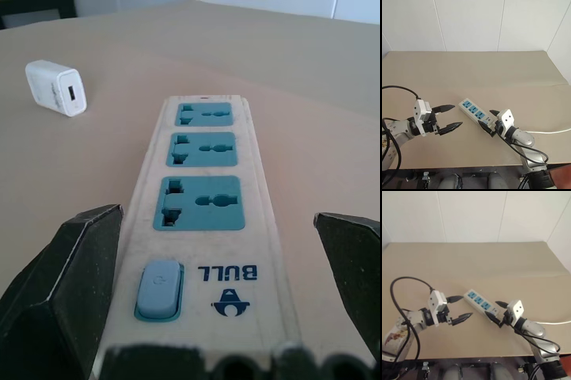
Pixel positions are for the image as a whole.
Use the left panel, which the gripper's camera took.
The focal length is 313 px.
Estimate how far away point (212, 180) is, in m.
0.13
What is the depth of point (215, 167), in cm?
14.0
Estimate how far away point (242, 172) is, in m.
0.14
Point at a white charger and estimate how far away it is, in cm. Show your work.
Position in the image: (58, 88)
Edge pixels: (26, 78), (85, 97)
Span in pixels = sqrt((85 - 26)^2 + (97 - 78)^2) = 62 px
Actual span ≈ 5.5 cm
Distance = focal length * actual span / span in pixels = 313 * 5.5 / 62 = 27.8 cm
